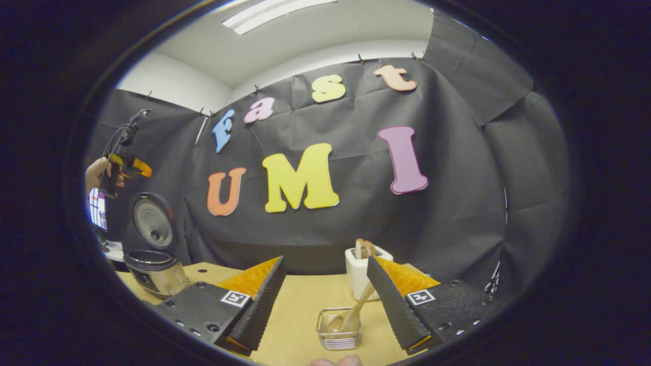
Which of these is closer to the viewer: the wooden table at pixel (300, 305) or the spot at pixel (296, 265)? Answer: wooden table at pixel (300, 305)
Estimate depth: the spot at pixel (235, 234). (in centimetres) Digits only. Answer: 77.8
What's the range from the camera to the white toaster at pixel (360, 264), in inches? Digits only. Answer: 16.5
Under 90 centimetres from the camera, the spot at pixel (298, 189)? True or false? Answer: True.
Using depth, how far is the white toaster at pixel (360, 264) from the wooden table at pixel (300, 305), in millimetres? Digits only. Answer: 249
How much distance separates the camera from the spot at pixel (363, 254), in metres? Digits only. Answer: 0.486
